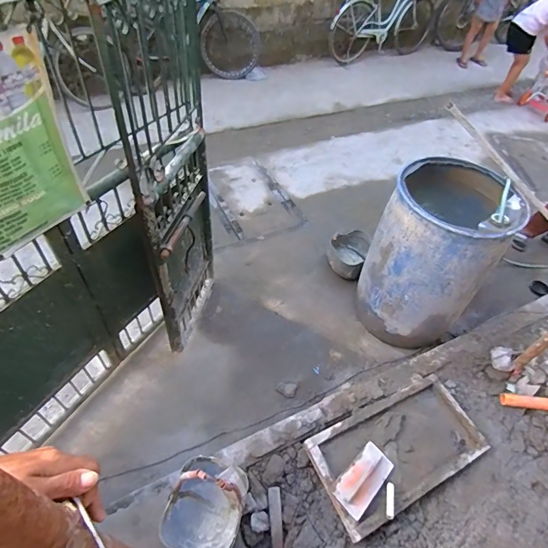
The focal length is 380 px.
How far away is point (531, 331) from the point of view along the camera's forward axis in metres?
1.976

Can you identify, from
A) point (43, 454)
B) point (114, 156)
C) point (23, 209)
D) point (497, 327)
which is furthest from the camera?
point (497, 327)

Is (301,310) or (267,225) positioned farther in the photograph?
(267,225)

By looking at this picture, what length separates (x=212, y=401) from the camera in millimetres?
1769

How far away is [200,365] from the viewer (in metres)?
1.857

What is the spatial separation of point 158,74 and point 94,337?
3.407 ft

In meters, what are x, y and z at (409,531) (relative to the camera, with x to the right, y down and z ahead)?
(0.505, 0.960, 1.403)

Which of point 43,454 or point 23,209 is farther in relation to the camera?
point 23,209

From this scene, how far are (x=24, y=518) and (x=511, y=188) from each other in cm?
179.2

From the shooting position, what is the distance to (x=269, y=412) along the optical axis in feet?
5.766

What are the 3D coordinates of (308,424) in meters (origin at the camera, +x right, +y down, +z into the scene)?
(0.146, 0.637, 1.601)

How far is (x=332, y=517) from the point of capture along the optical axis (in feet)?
4.712

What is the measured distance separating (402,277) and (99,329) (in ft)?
4.336

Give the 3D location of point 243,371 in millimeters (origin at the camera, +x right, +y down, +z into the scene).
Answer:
(-152, 485, 1886)

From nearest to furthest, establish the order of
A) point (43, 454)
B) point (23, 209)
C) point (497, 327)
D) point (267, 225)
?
point (43, 454), point (23, 209), point (497, 327), point (267, 225)

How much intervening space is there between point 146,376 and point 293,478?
0.813 metres

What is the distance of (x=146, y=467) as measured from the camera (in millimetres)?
1567

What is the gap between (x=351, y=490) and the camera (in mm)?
1406

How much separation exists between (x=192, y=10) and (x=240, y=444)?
62.44 inches

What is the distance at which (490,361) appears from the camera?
1866 mm

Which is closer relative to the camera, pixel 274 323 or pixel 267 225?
pixel 274 323

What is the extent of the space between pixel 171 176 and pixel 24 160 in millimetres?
439

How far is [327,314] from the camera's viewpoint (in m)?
2.030
